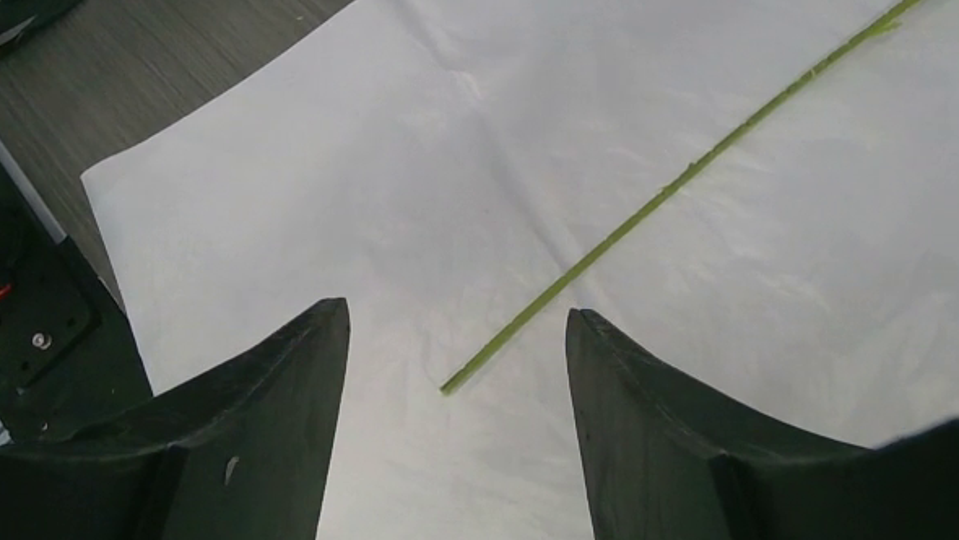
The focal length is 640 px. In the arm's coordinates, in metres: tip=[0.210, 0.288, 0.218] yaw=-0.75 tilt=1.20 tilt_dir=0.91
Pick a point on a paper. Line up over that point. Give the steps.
Paper: at (421, 165)
Going straight down, the gripper lands at: (544, 395)
Gap right in the image ~ -0.068 m
Gap up in the image ~ 0.136 m
Image right, in the arm's axes = (cos(yaw), sin(yaw)) = (cos(-0.75), sin(-0.75)) = (0.732, -0.682)
Image up, in the arm's axes = (-sin(yaw), cos(yaw)) = (0.682, 0.732)
Move = gap right * image right + gap up * image up = -0.068 * (0.732, -0.682) + 0.136 * (0.682, 0.732) = (0.043, 0.146) m
New position = tip + move = (0.210, 0.288) + (0.043, 0.146) = (0.253, 0.434) m
Distance to move = sqrt(0.043**2 + 0.146**2) = 0.152 m
Lined up before the move (within 0.02 m)? 0.152 >= 0.02, so no
